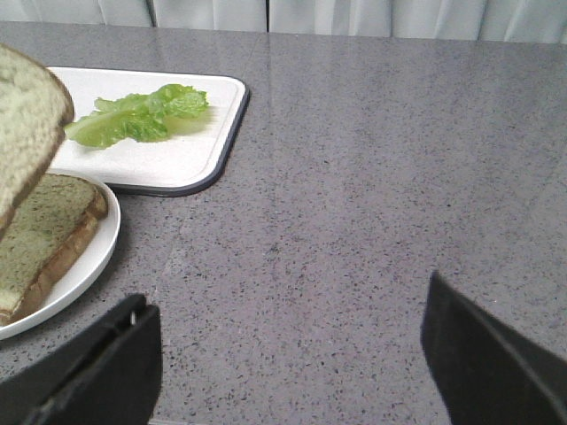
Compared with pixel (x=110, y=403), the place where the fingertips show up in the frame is higher.
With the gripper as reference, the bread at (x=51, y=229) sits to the left.
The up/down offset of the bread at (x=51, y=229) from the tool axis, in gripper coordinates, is 2.8 in down.
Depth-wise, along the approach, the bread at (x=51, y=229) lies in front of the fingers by 8.5 in.
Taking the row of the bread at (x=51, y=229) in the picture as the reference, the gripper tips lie below it.
